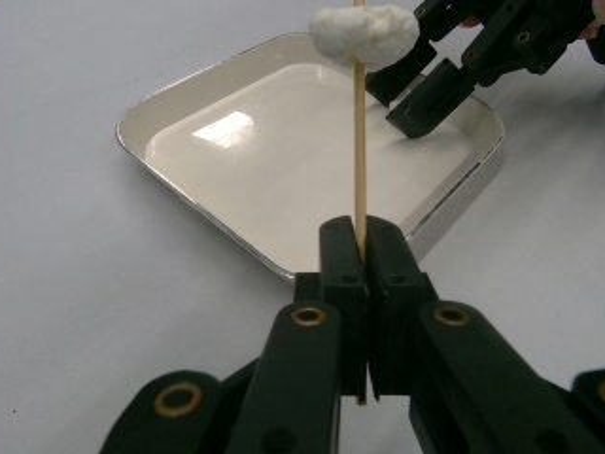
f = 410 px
The distance from the camera to the point at [515, 326] is one hundred fifty millimetres.
Of the point at [441, 171] and the point at [114, 311], the one sitting further away is the point at [441, 171].
From the lens, the point at [526, 341] is about one hundred forty-six millimetres away.
The scene depth at the point at [154, 44] is two hundred eighty-seven millimetres.
From the look of it, the point at [261, 273] is one hundred sixty-four millimetres from the camera.
The range from the camera to the point at [579, 29] is one hundred sixty-three millimetres.
The direct distance between the point at [114, 311] and the point at [154, 44] works out to two hundred ten millimetres.
